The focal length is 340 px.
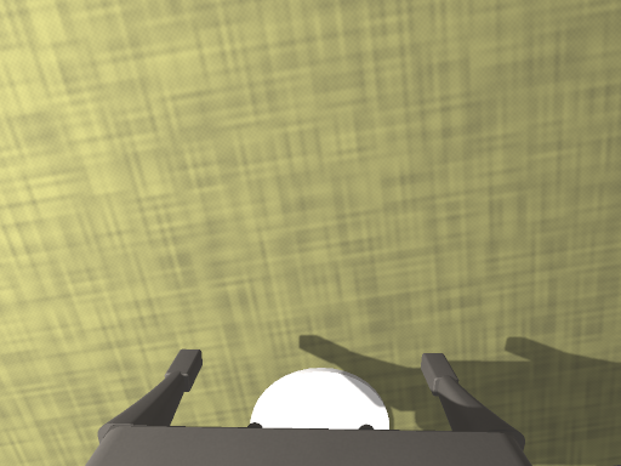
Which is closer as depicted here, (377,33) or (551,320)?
(377,33)

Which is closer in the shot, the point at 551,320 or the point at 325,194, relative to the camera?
the point at 325,194

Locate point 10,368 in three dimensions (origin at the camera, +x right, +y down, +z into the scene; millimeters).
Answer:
(-197, 89, 223)

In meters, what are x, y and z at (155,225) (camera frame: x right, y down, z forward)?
(-0.091, -0.005, 0.201)

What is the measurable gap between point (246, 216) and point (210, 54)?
88 millimetres

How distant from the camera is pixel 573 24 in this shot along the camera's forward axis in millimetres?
177

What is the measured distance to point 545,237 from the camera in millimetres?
207

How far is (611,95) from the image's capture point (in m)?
0.187

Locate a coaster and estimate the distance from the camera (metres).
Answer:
[320, 402], 0.230 metres

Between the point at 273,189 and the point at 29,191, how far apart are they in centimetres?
13.9

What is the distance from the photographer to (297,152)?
19.1 centimetres

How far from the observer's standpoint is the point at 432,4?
0.174m

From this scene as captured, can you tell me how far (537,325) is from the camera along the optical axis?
22.3 cm

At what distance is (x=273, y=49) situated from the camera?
0.583 ft

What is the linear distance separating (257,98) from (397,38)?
80 mm

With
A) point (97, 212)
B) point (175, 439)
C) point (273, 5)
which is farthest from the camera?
point (97, 212)

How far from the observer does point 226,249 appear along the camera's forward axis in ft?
0.674

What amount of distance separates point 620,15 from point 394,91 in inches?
4.78
